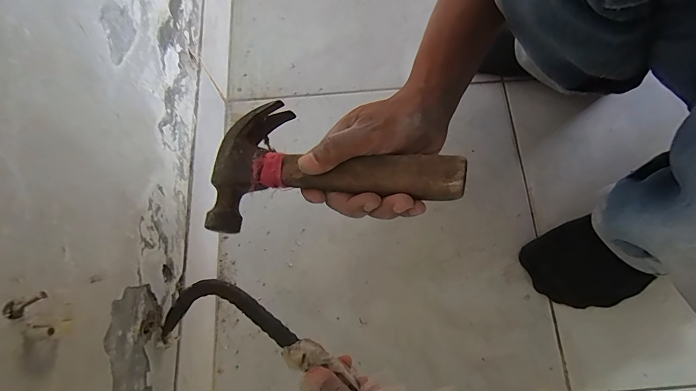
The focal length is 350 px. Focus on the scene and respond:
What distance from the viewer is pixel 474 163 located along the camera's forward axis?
1.515 ft

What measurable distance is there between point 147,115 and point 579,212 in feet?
1.580

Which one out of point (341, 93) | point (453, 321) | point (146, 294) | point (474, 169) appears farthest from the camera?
point (341, 93)

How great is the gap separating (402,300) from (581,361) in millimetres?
215

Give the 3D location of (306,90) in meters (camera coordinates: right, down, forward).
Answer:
(-0.059, -0.150, 0.510)

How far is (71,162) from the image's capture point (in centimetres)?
22.7

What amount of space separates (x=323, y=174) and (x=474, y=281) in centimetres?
25.1

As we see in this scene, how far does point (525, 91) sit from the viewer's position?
49.1 centimetres

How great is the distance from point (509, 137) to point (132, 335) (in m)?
0.474

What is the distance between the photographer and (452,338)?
39.8 centimetres

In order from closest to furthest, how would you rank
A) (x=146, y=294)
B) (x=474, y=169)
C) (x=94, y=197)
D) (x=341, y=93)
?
1. (x=94, y=197)
2. (x=146, y=294)
3. (x=474, y=169)
4. (x=341, y=93)

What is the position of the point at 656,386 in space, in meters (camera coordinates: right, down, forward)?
(0.348, 0.215, 0.379)

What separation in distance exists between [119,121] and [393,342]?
343mm

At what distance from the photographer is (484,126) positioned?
47.8cm

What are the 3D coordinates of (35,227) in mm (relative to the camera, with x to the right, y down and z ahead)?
(-167, 17, 196)

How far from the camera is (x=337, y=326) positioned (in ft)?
1.361

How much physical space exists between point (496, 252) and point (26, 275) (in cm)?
42.5

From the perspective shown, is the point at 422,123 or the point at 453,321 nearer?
the point at 422,123

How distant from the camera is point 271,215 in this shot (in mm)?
451

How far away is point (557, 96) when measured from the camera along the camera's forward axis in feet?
1.593

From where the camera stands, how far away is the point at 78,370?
0.713 feet

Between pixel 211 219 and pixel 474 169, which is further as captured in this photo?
pixel 474 169

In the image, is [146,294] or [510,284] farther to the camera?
[510,284]
